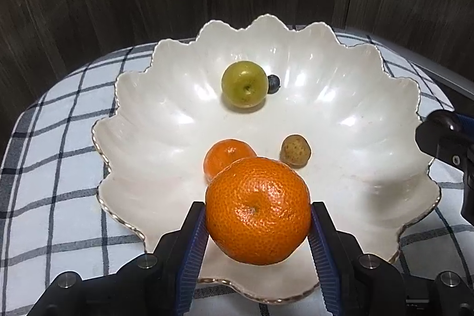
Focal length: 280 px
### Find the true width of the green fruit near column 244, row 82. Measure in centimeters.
4.7 centimeters.

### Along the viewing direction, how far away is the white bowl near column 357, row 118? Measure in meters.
0.280 meters.

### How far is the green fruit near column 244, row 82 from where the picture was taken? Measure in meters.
0.267 meters.

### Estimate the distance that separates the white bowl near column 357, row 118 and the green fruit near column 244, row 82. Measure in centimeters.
12.4 centimeters.

